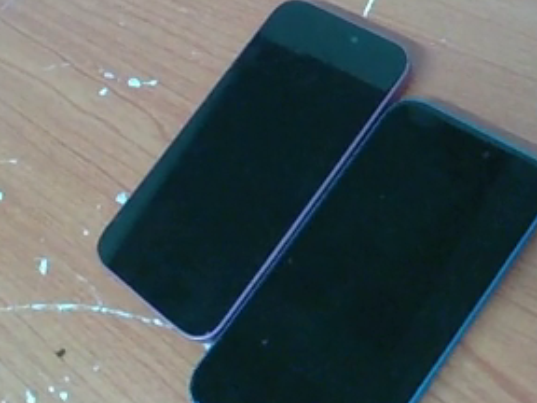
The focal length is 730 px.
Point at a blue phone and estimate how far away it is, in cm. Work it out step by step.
Location: (340, 338)
Endpoints: (291, 240), (448, 352)
Size in pixels = √((448 - 291)² + (352 - 240)²) = 193 px
Physical size ≈ 6.9 cm
Depth = focal length · physical size / size in pixels = 730 · 6.9 / 193 = 26.1 cm
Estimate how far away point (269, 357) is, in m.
0.266
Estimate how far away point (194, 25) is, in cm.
35.5
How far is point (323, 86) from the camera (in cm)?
30.6
